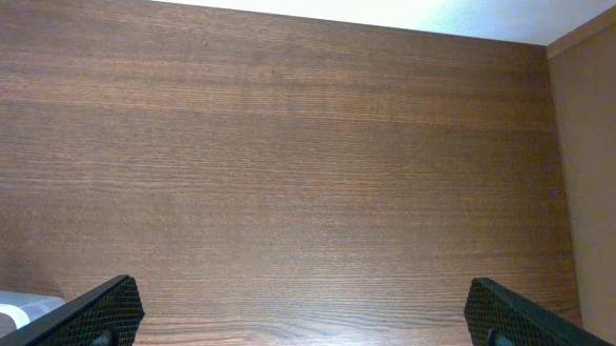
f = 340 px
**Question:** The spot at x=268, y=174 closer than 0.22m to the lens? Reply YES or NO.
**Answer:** NO

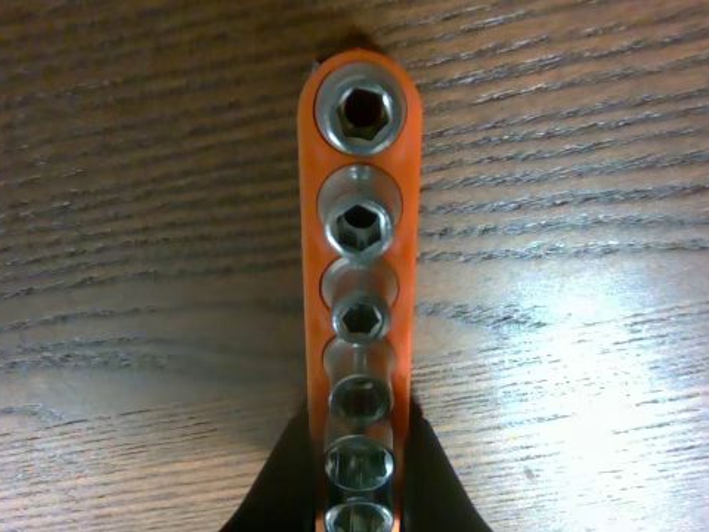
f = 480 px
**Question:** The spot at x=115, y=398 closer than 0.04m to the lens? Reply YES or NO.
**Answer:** NO

